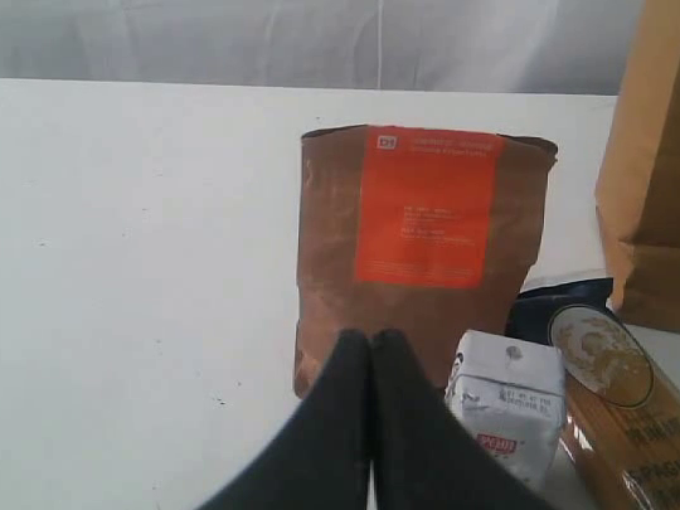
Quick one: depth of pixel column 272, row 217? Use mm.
Its depth is about 523 mm.

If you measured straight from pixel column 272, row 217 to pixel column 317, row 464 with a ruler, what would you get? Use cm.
45.5 cm or so.

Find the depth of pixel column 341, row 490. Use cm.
I'd say 7.0 cm.

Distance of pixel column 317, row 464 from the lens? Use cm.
Approximately 7.5 cm.

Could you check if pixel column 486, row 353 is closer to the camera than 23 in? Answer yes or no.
Yes

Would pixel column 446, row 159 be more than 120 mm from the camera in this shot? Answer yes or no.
Yes

